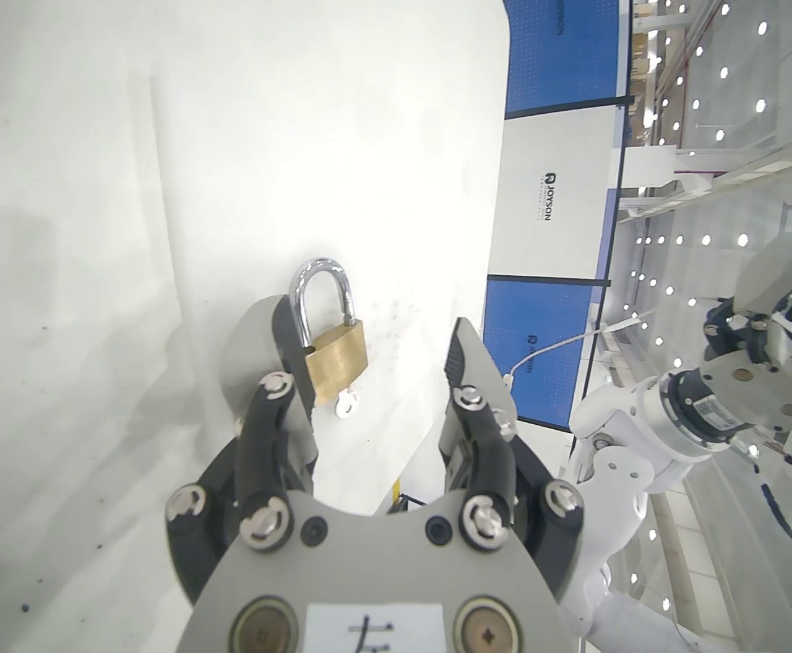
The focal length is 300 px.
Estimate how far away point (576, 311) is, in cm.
279.7
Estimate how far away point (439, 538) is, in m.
0.06
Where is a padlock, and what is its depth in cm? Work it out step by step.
Pixel: (336, 357)
Edges: (312, 259), (345, 388)
Apparent span = sqrt((345 - 312)**2 + (388 - 259)**2) = 133 px
Real span ~ 7.5 cm
Depth = focal length * real span / apparent span = 300 * 7.5 / 133 = 16.9 cm
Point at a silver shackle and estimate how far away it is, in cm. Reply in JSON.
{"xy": [314, 266], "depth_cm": 14.5}
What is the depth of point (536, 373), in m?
3.09
